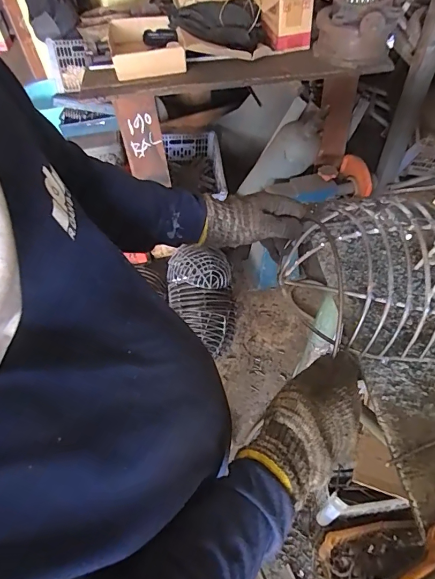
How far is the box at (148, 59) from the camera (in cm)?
125.6
